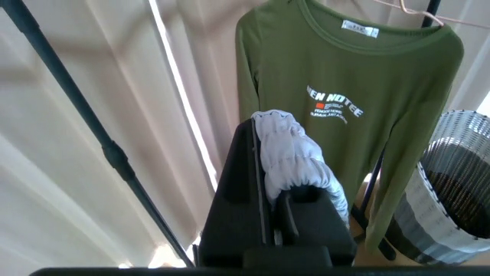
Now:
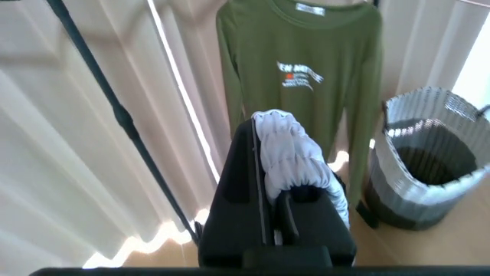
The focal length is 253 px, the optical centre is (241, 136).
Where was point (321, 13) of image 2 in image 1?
[375, 35]
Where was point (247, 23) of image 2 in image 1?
[273, 38]
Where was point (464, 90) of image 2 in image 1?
out of view
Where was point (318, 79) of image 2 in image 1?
[357, 112]
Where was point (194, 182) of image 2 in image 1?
[194, 205]
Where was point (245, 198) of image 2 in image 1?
on the gripper
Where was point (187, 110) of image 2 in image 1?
[191, 133]
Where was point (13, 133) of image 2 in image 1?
out of view
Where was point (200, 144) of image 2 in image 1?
[205, 169]
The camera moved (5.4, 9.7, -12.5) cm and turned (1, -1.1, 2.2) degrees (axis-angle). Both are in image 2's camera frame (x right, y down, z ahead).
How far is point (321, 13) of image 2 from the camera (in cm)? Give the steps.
In image 1: (375, 35)
Lens distortion: small
Without the rotation = (375, 35) rotated by (-1, 1.1, -2.2) degrees = (376, 34)
Shift in x = 376 − 321 = 55 px
Pixels from centre = 376 − 241 = 135 px
Depth = (focal length × move right − pixels from centre × move ahead) ÷ shift = (253 × 5.4 − 135 × (-12.5)) ÷ 55 = (1366.2 − (-1687.5)) ÷ 55 = 3053.7 ÷ 55 = 55.5 cm
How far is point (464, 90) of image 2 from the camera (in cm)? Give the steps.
In image 1: out of view, so can't triangulate
Estimated depth ≈ 133.4 cm
